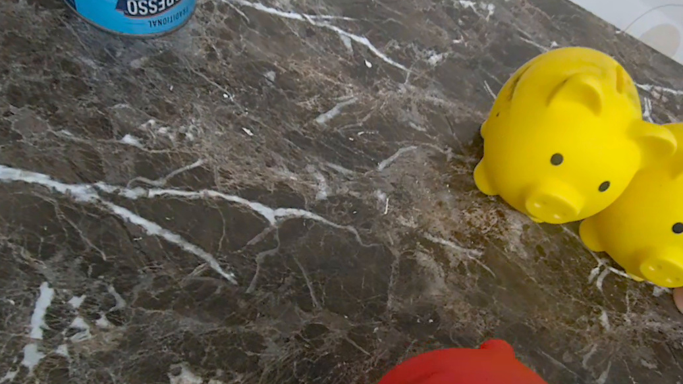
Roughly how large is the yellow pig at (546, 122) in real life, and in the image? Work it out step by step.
True span ~ 10.4 cm
Edge pixels: (510, 78), (611, 202)
Span in the image = sqrt((611 - 510)**2 + (202 - 78)**2) = 160 px
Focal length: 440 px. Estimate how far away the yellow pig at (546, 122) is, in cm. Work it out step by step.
Distance = focal length * true span / span in the image = 440 * 10.4 / 160 = 28.6 cm
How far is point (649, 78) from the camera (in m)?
0.508
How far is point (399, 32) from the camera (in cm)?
38.2
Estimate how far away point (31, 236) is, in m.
0.224
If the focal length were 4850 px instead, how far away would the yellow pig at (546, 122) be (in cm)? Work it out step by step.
Distance = focal length * true span / span in the image = 4850 * 10.4 / 160 = 315.2 cm
